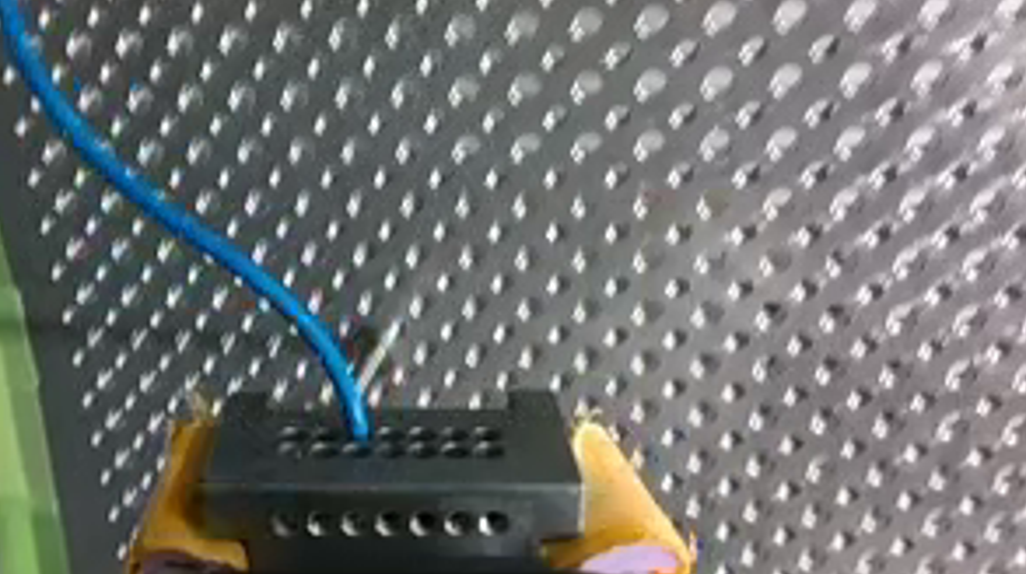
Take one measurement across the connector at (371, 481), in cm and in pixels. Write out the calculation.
True size ≈ 4.0 cm
Edges: (201, 481), (579, 481)
Size in pixels = 579 − 201 = 378 px
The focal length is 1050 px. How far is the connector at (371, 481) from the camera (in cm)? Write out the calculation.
Depth = focal length × true size ÷ size in pixels = 1050 × 4.0 ÷ 378 = 11.1 cm
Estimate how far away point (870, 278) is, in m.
0.343
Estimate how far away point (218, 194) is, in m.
0.392
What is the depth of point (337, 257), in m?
0.390
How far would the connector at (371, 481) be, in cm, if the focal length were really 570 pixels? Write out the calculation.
Depth = focal length × true size ÷ size in pixels = 570 × 4.0 ÷ 378 = 6.0 cm
